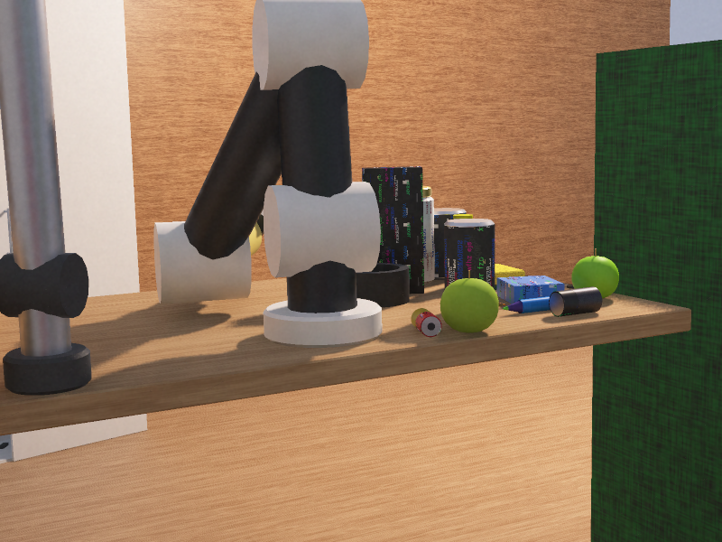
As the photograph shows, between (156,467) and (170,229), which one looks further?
(156,467)

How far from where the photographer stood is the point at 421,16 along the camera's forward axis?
15.798 feet

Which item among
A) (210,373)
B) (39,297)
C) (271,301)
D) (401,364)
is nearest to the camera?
(39,297)

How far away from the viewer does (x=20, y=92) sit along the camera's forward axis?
3.018ft

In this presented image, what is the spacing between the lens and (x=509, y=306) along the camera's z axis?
1.29m

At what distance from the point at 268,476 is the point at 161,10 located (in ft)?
6.68

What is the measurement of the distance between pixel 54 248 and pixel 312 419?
241.6 cm

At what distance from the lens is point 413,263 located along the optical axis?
1464 mm

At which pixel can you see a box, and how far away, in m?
(400, 218), 1.454 m

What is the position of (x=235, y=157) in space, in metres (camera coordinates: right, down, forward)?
(-0.154, -0.138, 1.215)

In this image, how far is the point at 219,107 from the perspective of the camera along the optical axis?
4.14 metres

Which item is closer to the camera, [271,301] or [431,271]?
[271,301]

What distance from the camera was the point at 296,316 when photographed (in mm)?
1131

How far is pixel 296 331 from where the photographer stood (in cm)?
112.8

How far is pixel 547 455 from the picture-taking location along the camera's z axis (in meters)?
2.90

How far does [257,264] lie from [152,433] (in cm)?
127.9

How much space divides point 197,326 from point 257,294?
24.4cm

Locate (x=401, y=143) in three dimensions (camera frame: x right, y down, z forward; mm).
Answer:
(194, -617, 4808)
